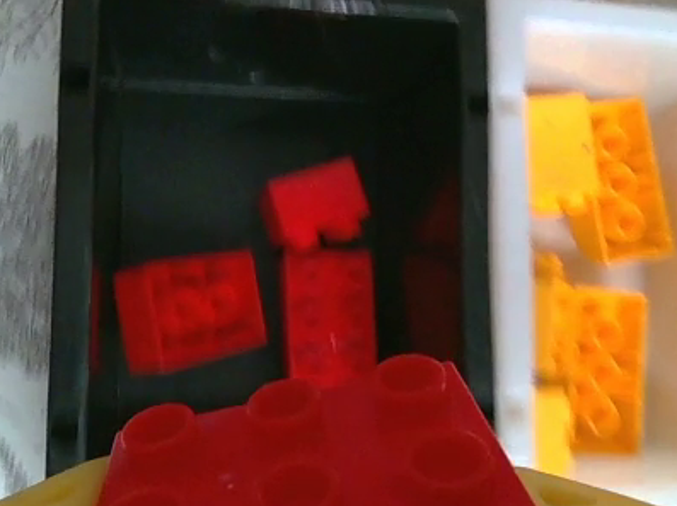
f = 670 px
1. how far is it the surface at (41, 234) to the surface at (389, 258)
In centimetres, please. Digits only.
12.8
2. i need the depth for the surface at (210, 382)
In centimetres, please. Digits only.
24.4
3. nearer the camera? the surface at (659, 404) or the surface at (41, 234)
surface at (41, 234)
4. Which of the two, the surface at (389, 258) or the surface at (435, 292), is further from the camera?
surface at (389, 258)
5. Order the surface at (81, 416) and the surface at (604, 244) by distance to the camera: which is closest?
surface at (81, 416)
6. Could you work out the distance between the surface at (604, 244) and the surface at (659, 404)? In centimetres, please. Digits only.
7.7
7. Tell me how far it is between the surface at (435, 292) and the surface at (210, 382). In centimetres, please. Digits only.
9.2
